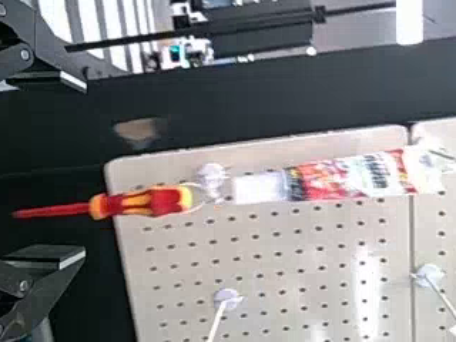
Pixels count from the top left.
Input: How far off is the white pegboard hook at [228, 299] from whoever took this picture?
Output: 16.9 inches
